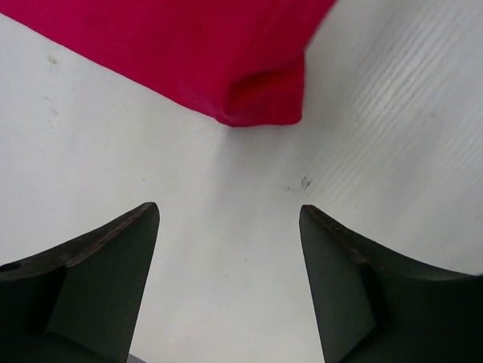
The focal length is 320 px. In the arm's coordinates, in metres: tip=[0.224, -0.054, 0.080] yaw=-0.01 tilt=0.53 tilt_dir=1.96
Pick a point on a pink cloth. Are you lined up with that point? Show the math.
Pink cloth: pixel (215, 43)
Spot straight below the gripper: (254, 162)
Error right in the picture: about -0.022 m
Error up in the picture: about 0.074 m
Picture right, in the arm's axes = (cos(yaw), sin(yaw)) = (cos(-0.01), sin(-0.01)) = (1.000, -0.010)
Picture up, in the arm's axes = (-sin(yaw), cos(yaw)) = (0.010, 1.000)
Move = error right * picture right + error up * picture up = -0.022 * (1.000, -0.010) + 0.074 * (0.010, 1.000) = (-0.021, 0.074) m
Target = tip + move = (0.224, -0.054) + (-0.021, 0.074) = (0.203, 0.020) m
Distance to move = sqrt((-0.021)^2 + 0.074^2) = 0.077 m
Lined up (within 0.02 m)? 0.077 >= 0.02, so no
